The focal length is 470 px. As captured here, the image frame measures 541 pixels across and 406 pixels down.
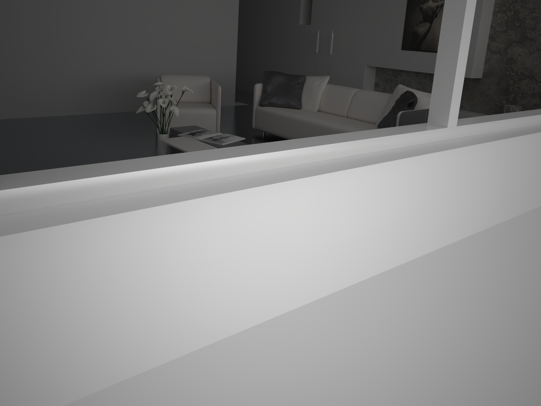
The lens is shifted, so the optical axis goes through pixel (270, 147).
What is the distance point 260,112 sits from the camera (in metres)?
5.97

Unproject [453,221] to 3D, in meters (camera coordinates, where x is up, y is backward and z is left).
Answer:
(-0.49, -3.11, -1.22)

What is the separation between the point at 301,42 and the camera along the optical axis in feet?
28.9

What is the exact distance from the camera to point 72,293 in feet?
5.14

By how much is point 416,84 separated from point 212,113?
3.48m

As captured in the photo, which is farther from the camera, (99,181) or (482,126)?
(482,126)

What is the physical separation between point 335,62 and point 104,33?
151 inches

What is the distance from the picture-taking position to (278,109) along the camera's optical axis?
584 cm

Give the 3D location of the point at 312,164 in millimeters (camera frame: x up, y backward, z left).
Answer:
(-61, -1664, -150)

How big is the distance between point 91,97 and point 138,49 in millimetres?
1003

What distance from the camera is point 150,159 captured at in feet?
4.55

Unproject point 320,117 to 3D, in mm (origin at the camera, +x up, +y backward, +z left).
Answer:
(354, -5480, -594)

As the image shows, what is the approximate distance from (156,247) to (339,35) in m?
6.92

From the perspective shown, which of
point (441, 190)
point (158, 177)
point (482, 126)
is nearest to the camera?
point (158, 177)

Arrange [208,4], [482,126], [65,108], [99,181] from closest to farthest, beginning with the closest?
[99,181] < [482,126] < [65,108] < [208,4]

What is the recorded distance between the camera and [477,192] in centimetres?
323

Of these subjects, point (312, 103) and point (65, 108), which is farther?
point (65, 108)

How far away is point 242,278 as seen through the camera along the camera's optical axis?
2.04 metres

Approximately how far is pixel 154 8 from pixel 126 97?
4.57ft

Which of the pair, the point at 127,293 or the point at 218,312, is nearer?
the point at 127,293

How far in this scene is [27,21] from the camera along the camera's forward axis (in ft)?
19.8

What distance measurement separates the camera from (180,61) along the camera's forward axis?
24.6 ft

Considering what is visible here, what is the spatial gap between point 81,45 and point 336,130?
387 centimetres
